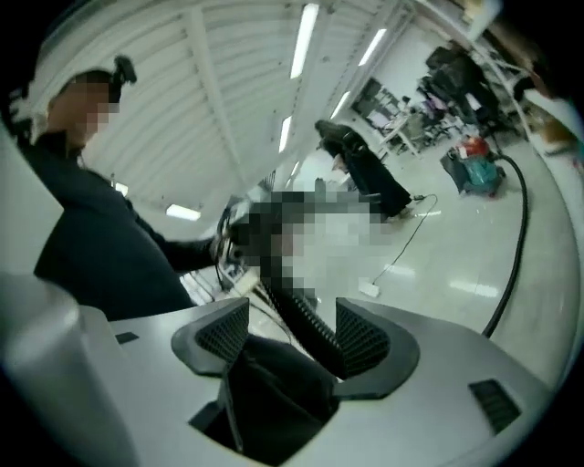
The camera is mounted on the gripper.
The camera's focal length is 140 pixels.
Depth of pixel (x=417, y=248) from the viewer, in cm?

About 95.3 centimetres

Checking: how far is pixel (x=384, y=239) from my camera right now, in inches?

About 56.6 inches

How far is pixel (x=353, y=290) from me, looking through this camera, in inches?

About 48.2 inches

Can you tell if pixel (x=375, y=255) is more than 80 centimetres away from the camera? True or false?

True

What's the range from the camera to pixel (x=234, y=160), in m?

About 2.946 metres

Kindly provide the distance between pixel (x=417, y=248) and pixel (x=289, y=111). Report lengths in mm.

About 3988 millimetres

